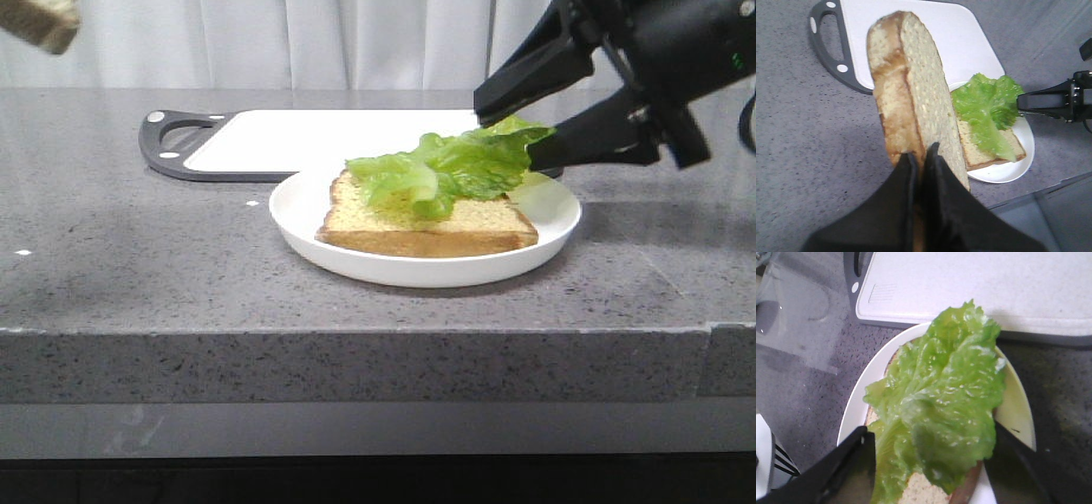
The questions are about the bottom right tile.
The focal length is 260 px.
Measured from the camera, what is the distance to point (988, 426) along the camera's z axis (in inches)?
4.20

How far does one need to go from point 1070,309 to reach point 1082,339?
0.80 inches

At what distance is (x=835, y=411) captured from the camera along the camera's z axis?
1.011 ft

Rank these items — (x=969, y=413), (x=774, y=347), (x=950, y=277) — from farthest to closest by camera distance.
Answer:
(x=774, y=347), (x=950, y=277), (x=969, y=413)

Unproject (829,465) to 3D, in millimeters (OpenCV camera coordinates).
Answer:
(-29, 29, 80)

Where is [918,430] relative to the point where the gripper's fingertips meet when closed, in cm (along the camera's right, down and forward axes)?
(-0.5, -0.5, 0.3)

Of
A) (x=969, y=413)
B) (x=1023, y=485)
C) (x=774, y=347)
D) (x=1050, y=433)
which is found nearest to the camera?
(x=1023, y=485)

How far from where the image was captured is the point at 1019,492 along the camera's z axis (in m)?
0.076

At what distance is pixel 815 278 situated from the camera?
500mm

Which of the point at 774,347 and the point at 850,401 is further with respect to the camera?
the point at 774,347

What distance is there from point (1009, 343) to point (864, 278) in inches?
9.30

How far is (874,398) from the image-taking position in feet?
0.594

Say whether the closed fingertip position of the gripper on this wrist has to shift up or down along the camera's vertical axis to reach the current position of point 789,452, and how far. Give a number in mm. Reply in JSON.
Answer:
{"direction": "down", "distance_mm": 79}

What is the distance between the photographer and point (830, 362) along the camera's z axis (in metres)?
0.353

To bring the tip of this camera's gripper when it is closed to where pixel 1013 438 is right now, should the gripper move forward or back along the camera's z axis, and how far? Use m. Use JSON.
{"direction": "back", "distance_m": 0.022}

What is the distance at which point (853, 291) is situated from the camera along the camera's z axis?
0.352 meters

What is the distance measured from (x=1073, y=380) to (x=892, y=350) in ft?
0.481

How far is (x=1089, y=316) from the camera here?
0.138 meters

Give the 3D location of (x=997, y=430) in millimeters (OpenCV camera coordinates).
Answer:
(30, 23, 103)

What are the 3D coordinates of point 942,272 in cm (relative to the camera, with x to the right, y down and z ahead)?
(1.8, -9.1, 23.6)

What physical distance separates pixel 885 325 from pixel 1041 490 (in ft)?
0.777

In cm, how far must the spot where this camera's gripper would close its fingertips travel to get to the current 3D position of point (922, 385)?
3.4

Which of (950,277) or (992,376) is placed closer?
(992,376)

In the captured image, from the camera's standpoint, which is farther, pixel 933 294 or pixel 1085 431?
pixel 933 294

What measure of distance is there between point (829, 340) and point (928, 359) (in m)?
0.273

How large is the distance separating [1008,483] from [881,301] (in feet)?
0.818

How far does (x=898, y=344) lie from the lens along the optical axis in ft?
0.749
